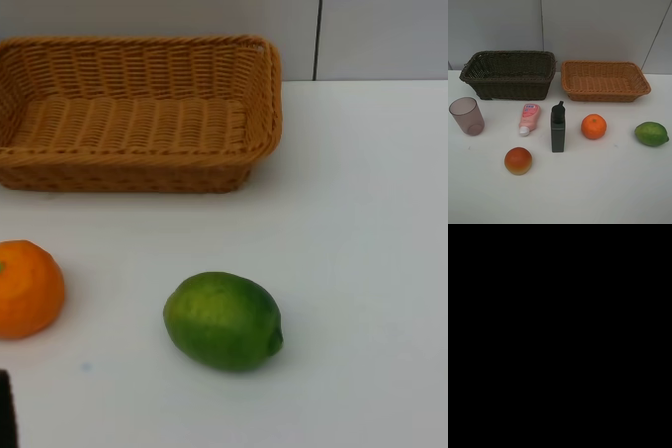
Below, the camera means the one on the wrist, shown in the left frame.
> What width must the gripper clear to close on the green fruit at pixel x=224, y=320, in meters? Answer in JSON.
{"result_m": 0.084}
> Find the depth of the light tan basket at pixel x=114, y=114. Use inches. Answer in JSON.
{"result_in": 24.9}
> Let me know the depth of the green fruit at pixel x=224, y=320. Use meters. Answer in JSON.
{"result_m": 0.385}
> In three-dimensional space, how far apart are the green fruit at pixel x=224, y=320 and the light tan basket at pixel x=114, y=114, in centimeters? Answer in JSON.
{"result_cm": 33.1}
